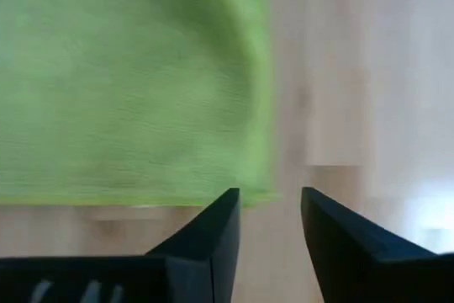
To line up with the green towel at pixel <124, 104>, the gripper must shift left.
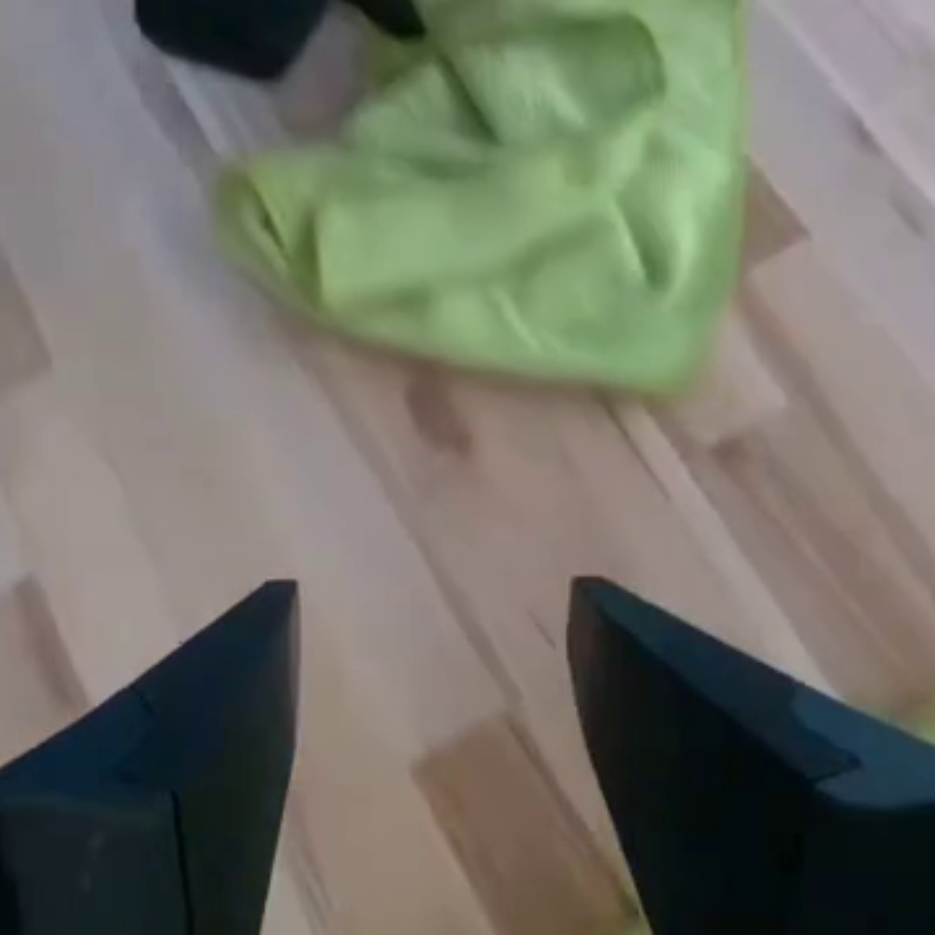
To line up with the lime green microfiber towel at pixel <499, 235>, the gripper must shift right.
